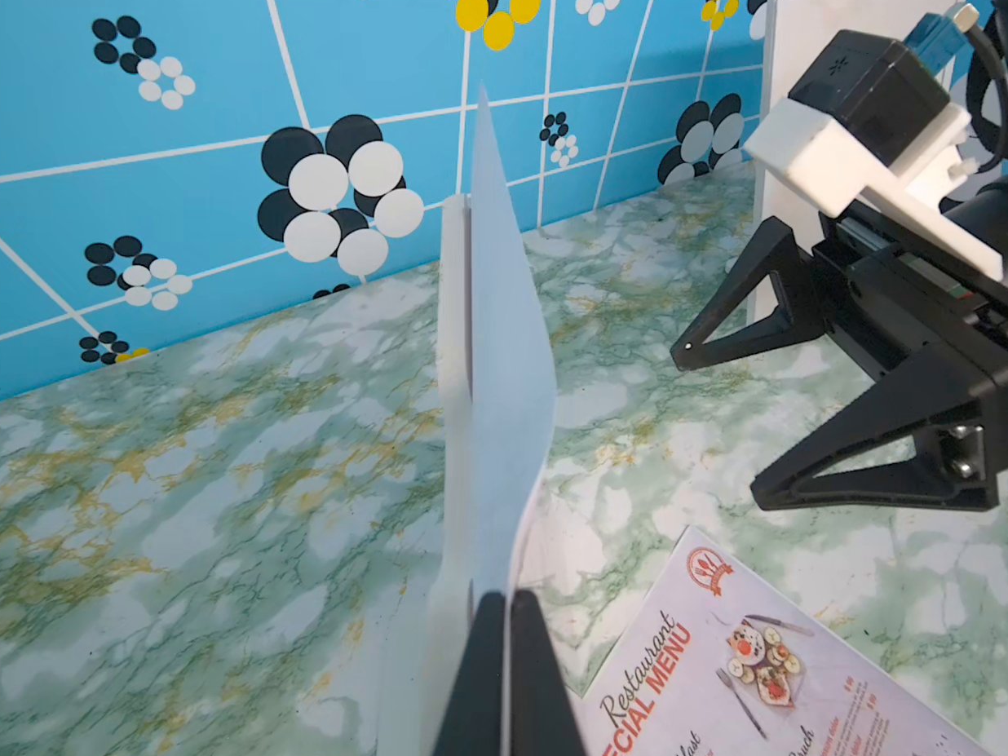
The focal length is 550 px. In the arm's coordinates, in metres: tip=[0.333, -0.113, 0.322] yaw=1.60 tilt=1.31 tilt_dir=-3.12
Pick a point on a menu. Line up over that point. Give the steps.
Menu: at (744, 722)
Going straight down, the gripper lands: below the image
Error right in the image ~ 0.165 m
Error up in the image ~ 0.060 m
Image right, in the arm's axes = (cos(yaw), sin(yaw)) = (cos(1.60), sin(1.60)) = (-0.029, 1.000)
Image up, in the arm's axes = (-sin(yaw), cos(yaw)) = (-1.000, -0.029)
Move = error right * image right + error up * image up = 0.165 * (-0.029, 1.000) + 0.060 * (-1.000, -0.029) = (-0.065, 0.163) m
New position = tip + move = (0.333, -0.113) + (-0.065, 0.163) = (0.268, 0.050) m
Distance to move = sqrt((-0.065)**2 + 0.163**2) = 0.175 m
Lined up already (within 0.02 m)? 0.175 >= 0.02, so no
